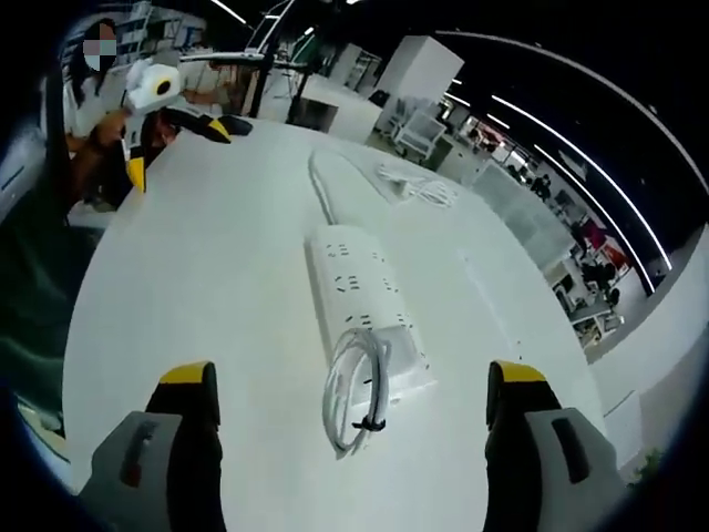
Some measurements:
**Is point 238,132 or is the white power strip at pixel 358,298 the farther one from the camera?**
point 238,132

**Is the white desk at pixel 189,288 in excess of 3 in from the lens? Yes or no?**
Yes

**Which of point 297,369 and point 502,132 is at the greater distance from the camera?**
point 502,132

